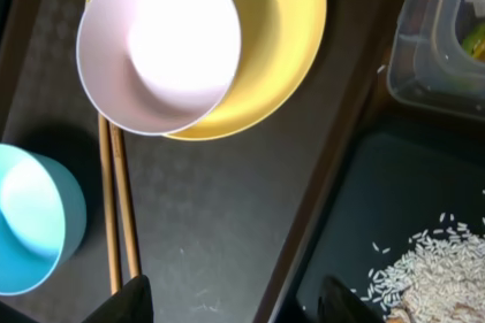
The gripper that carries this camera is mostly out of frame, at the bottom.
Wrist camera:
distance, fingertips to the light blue bowl at (12, 205) = 312 millimeters
